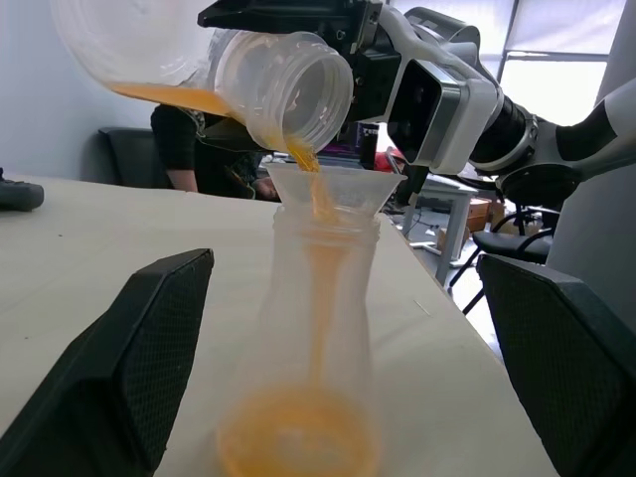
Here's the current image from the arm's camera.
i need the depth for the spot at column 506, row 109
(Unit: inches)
11.9 inches
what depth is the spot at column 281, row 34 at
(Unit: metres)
0.159 metres
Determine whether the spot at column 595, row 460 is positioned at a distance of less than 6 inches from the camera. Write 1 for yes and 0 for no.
1
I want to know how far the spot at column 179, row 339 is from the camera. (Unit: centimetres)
7.7 centimetres
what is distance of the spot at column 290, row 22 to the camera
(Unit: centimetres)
16.1 centimetres
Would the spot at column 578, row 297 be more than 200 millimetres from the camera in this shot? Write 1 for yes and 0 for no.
0
